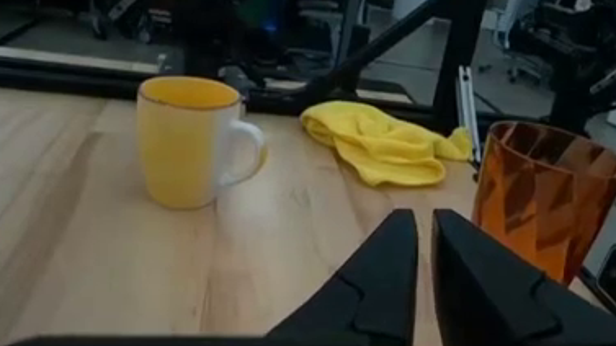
Q: Checking alignment with the mug @ (190, 108): does the arm go left or right?
A: left
Q: How far are the gripper fingertips from the pale handle @ (241, 128)? Answer in centimetres. Leave out the unit.
A: 38.2
Q: tcp to the mug @ (190, 108) along the approach axis, how far
Answer in centimetres. Leave out the unit.
A: 31.9
